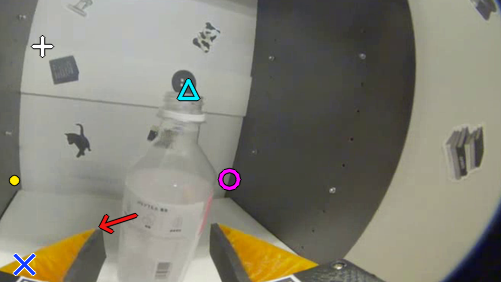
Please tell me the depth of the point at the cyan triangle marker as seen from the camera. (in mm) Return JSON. {"result_mm": 368}
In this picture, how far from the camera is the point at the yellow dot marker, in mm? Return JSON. {"result_mm": 225}
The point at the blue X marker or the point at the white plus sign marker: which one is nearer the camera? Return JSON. {"result": "point at the blue X marker"}
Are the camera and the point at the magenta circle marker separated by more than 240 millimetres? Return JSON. {"result": true}
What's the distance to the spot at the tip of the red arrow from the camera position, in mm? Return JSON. {"result_mm": 265}
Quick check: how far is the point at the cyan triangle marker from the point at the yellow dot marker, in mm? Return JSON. {"result_mm": 322}
